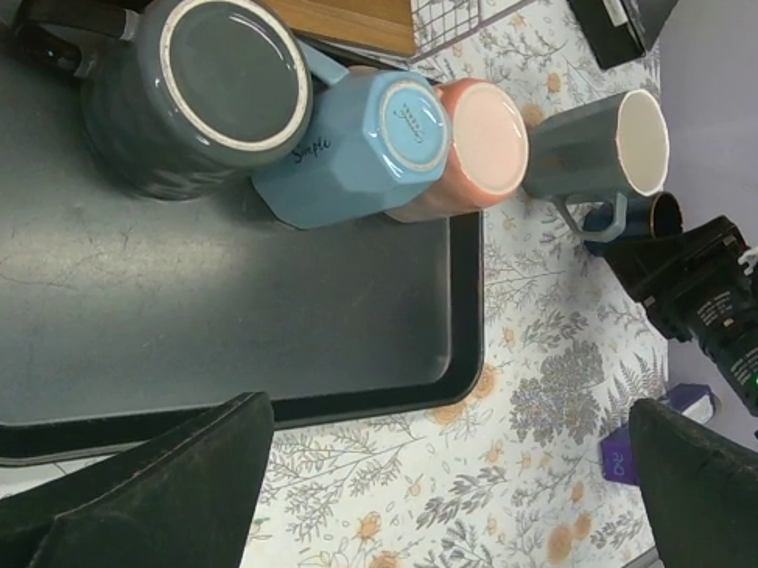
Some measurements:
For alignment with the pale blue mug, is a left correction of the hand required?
yes
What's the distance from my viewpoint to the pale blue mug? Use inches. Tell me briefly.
Somewhere near 12.1 inches.
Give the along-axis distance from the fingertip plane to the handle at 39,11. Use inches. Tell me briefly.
Roughly 7.5 inches.
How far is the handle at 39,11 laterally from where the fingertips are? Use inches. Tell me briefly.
Estimate: 7.0 inches to the left.
